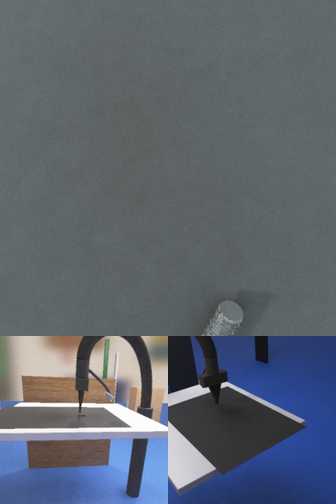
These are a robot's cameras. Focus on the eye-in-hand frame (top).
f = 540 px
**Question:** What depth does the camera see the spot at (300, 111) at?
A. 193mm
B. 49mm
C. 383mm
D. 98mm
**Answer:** D

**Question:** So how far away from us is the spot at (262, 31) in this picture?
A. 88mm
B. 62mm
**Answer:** A

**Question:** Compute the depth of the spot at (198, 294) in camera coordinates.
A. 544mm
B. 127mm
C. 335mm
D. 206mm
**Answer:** B

